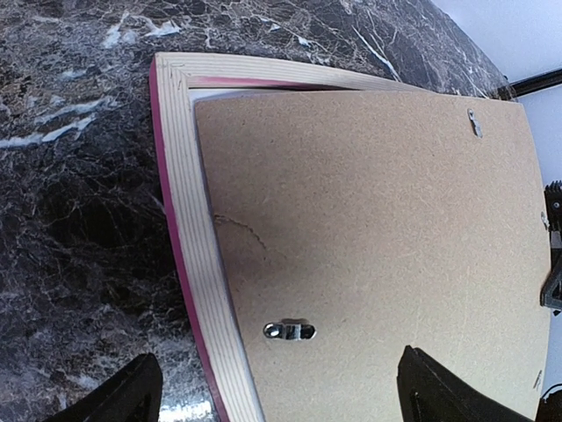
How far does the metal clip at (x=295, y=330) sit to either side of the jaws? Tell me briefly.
Roughly 0.7cm right for the metal clip at (x=295, y=330).

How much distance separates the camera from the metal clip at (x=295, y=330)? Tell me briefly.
Maybe 11.8cm.

